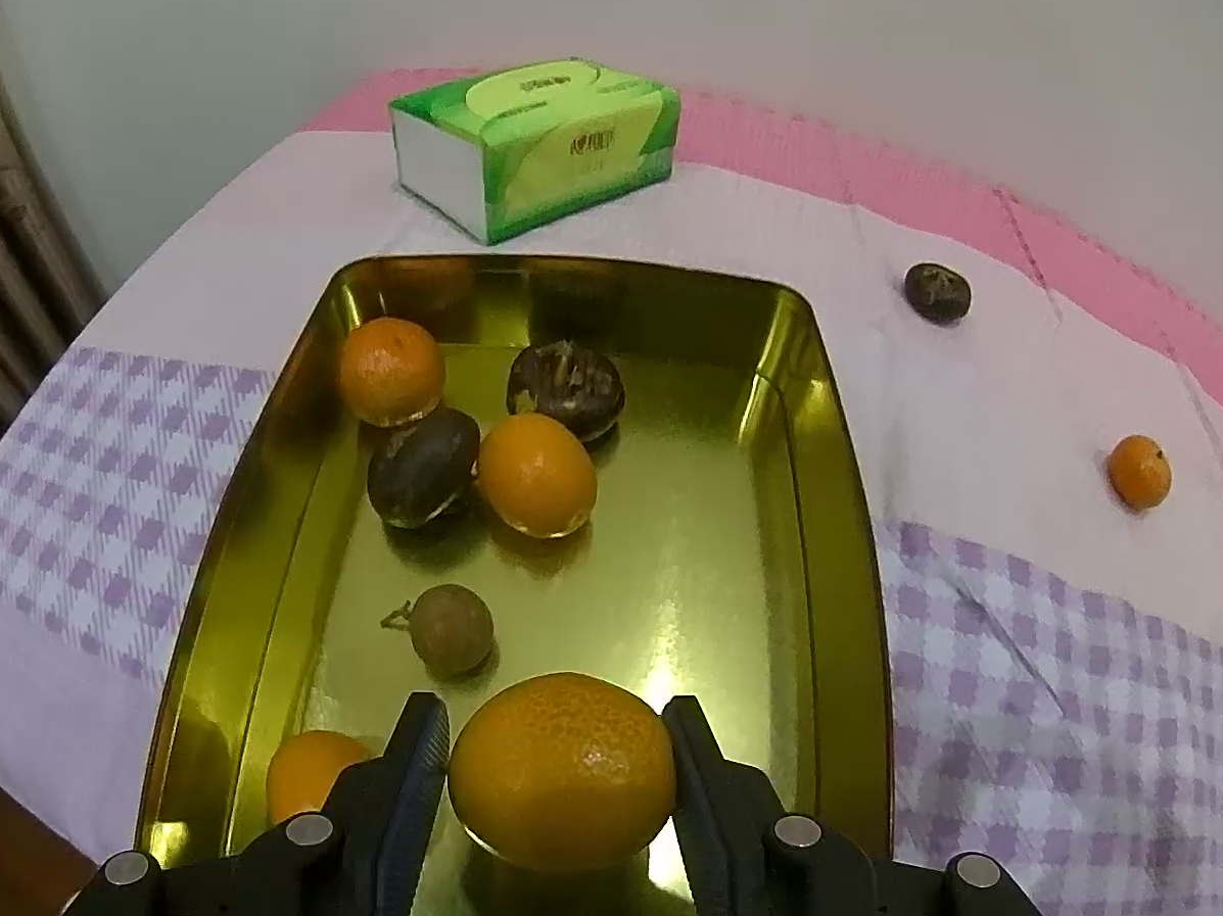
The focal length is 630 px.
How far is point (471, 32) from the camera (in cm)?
41.3
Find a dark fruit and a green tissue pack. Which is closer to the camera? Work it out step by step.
Dark fruit: at (420, 470), depth ~ 18.8 cm
Green tissue pack: at (505, 152), depth ~ 25.1 cm
Compare the depths: 18.8 < 25.1
Closer to the camera: dark fruit
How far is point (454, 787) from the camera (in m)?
0.10
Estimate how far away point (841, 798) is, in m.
0.15
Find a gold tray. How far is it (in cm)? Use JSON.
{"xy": [720, 571], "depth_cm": 20.4}
